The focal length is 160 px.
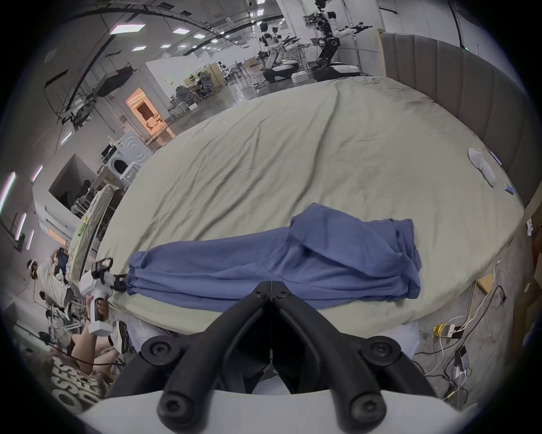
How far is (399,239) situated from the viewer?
16.6 cm

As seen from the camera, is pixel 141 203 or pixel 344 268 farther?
pixel 141 203

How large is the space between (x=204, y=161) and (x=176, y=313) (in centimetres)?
48.7

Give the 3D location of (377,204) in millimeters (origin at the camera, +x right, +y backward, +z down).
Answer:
(186, -241, -22)

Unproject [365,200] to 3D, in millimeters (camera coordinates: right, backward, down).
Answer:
(168, -254, -30)

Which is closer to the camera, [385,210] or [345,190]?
[385,210]

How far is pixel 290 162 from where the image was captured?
0.367 meters

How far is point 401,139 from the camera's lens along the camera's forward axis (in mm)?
300

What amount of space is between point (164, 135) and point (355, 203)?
18.508ft

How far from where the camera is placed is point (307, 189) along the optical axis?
0.307 meters

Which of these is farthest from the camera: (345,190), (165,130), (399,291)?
(165,130)

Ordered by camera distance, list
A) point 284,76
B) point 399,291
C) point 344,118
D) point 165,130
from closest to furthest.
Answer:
point 399,291 → point 344,118 → point 284,76 → point 165,130

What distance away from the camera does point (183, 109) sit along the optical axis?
4.622 m

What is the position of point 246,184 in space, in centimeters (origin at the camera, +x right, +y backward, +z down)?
(-5.9, -37.4, -7.9)

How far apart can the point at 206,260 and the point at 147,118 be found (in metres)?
8.575

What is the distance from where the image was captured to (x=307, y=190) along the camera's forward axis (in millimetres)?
306

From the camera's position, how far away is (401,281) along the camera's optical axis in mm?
151

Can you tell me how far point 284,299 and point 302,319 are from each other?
0.055ft

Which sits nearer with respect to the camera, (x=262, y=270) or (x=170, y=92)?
(x=262, y=270)

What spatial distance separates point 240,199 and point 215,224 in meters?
0.078

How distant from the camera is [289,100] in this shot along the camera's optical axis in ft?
2.101

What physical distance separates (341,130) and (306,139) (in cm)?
10.7

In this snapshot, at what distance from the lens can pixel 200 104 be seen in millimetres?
4643
